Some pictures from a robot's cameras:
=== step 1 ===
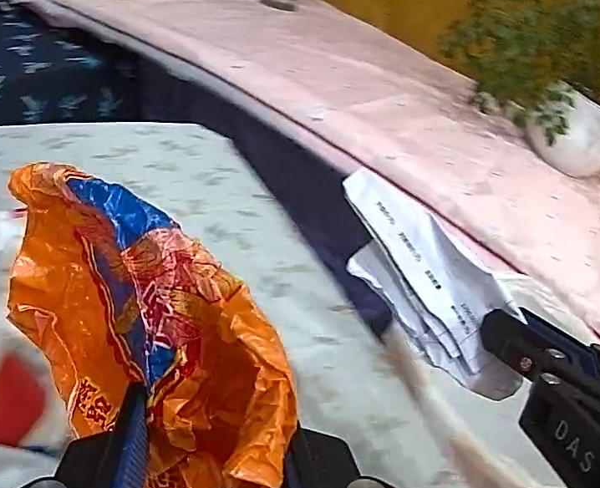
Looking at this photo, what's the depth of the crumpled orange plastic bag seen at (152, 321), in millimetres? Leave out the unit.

106

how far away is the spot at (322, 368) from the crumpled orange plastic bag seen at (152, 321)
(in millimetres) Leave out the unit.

253

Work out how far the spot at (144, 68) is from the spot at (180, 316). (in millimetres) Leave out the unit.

863

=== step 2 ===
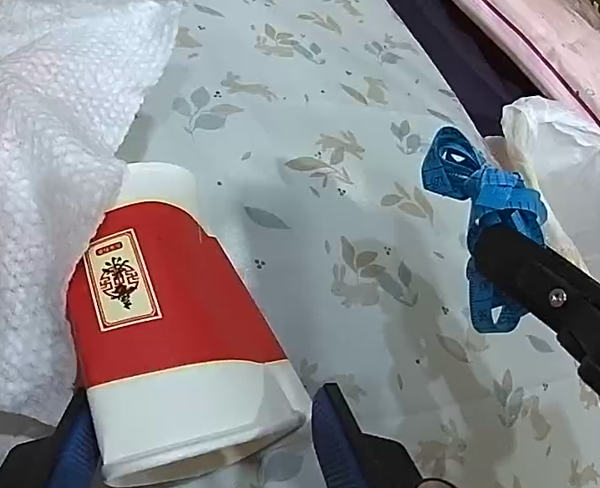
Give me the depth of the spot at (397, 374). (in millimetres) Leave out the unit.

204

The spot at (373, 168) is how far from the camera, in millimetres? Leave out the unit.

266

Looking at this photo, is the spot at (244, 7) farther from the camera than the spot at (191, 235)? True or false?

true

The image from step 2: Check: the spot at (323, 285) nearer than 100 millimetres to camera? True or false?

false

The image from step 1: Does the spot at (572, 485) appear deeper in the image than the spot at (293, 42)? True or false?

false

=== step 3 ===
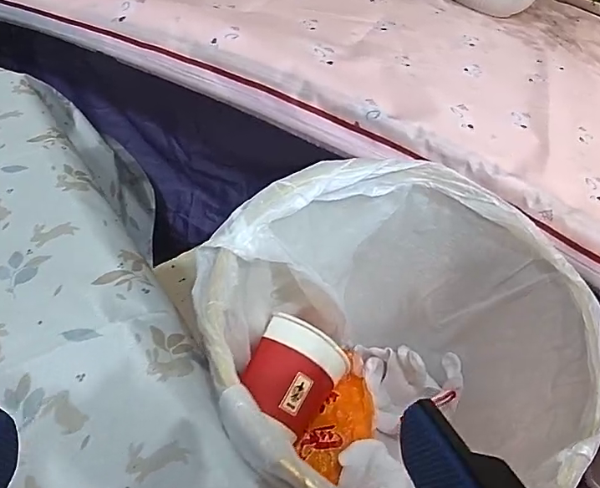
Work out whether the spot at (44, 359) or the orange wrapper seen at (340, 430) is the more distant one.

orange wrapper seen at (340, 430)

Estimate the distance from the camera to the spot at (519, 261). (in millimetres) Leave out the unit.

347

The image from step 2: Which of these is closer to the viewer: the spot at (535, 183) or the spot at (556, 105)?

spot at (535, 183)

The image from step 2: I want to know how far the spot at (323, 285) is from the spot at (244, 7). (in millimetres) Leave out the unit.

196

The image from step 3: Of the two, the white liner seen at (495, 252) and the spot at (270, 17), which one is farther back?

spot at (270, 17)

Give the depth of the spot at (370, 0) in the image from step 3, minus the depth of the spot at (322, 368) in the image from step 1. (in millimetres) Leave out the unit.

219

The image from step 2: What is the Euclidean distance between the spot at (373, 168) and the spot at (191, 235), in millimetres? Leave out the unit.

152

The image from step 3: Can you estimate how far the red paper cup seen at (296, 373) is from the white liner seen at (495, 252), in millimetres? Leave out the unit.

168

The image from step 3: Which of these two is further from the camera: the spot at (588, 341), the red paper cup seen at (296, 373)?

red paper cup seen at (296, 373)

